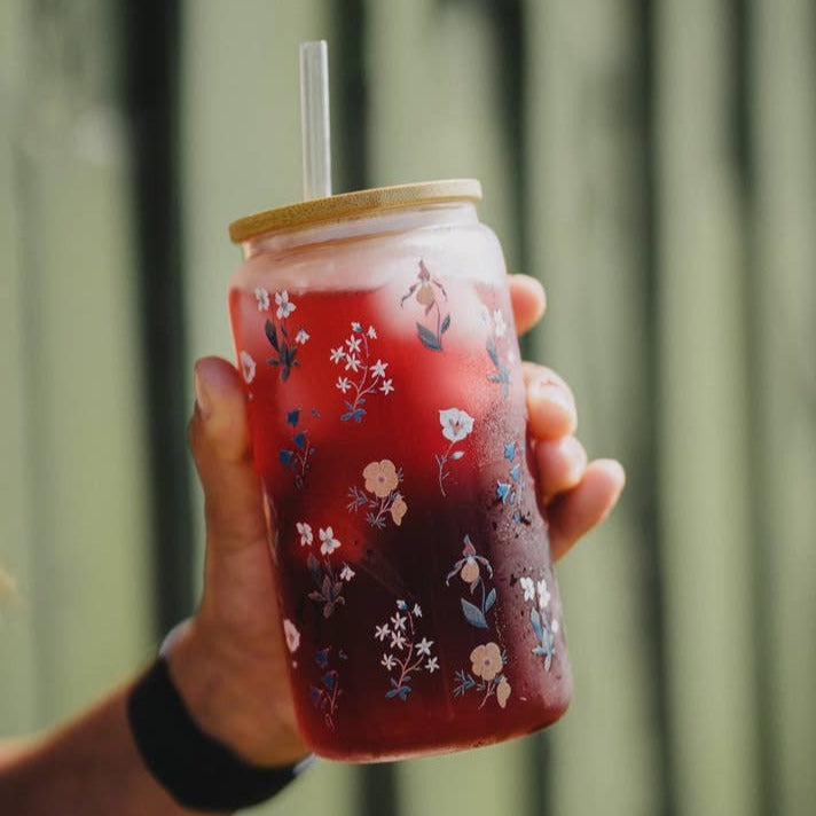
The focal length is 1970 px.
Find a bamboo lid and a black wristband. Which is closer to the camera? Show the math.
Bamboo lid: at (353, 206), depth: about 50.8 cm
Black wristband: at (194, 752), depth: about 62.2 cm
Compare the depths: 50.8 < 62.2
Answer: bamboo lid
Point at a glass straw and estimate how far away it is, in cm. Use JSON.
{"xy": [315, 119], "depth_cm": 53.4}
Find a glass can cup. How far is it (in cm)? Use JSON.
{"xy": [399, 473], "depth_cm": 50.9}
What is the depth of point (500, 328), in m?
0.530
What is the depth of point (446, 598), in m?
0.509
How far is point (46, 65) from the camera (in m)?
0.803
